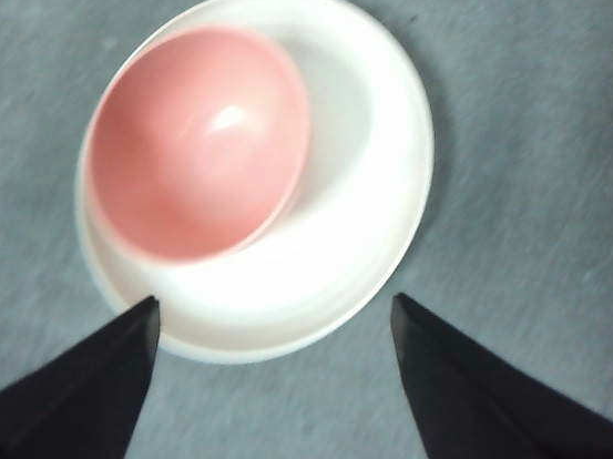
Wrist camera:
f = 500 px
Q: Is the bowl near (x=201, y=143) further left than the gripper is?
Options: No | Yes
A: Yes
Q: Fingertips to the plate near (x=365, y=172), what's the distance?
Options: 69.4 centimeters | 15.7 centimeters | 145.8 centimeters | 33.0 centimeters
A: 15.7 centimeters
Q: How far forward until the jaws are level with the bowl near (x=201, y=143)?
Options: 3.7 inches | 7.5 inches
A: 7.5 inches
